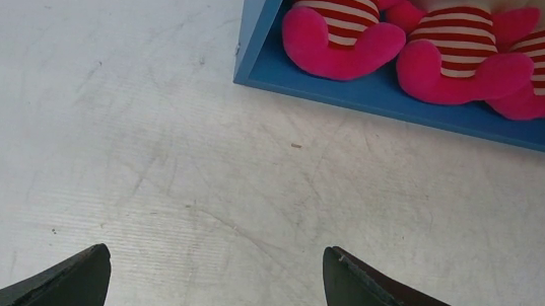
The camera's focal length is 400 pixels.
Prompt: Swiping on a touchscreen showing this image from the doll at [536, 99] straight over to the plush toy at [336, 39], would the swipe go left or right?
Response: left

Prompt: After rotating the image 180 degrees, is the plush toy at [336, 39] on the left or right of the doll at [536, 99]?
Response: right

